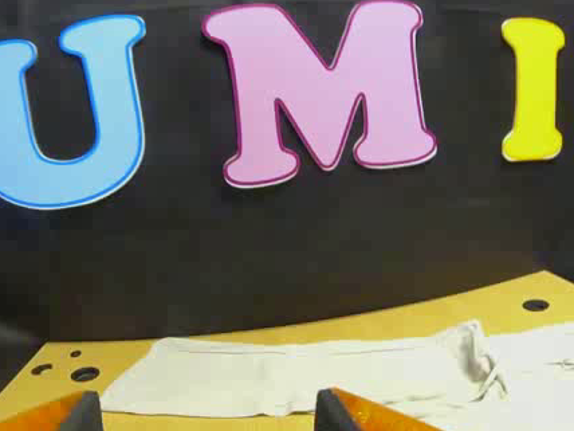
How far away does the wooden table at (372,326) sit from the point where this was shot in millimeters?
The z-distance from the camera to the wooden table at (372,326) is 742 millimetres.

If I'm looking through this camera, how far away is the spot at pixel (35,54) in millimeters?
The estimated depth of the spot at pixel (35,54) from the camera is 522 millimetres.

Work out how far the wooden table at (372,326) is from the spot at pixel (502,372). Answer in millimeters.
Straight-line distance, the wooden table at (372,326) to the spot at pixel (502,372): 298 millimetres.

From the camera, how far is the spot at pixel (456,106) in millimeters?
In this image, the depth of the spot at pixel (456,106) is roughly 660 millimetres.

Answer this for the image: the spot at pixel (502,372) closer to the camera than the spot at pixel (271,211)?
Yes

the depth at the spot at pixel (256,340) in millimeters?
The distance from the camera to the spot at pixel (256,340) is 750 millimetres.

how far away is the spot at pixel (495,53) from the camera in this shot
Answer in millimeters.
The spot at pixel (495,53) is at a depth of 644 millimetres.

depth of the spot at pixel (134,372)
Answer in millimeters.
The z-distance from the camera to the spot at pixel (134,372) is 667 millimetres.

